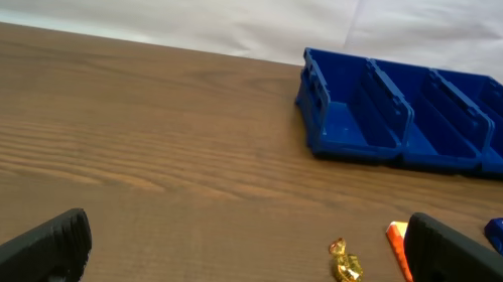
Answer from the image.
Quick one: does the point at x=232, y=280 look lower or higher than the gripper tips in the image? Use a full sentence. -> In the image, the point at x=232, y=280 appears lower than the gripper tips.
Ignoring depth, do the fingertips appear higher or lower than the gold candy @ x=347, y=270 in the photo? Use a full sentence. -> In the photo, the fingertips appear higher than the gold candy @ x=347, y=270.
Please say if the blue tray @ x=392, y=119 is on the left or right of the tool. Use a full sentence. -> Measured against the claw, the blue tray @ x=392, y=119 lies right.
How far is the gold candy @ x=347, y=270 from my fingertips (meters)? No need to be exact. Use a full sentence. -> Right now, the gold candy @ x=347, y=270 is 0.21 meters from the gripper tips.
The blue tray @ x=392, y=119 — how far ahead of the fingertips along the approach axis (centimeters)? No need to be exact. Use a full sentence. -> Looking down the gripper's axis, the fingertips are behind the blue tray @ x=392, y=119 by 28 centimeters.
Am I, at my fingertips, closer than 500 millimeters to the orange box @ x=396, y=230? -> Yes.
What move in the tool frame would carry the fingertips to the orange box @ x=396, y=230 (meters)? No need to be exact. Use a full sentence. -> Measured from the fingertips in the end effector's frame, the orange box @ x=396, y=230 lies 0.14 meters right, 0.17 meters down and 0.17 meters forward.
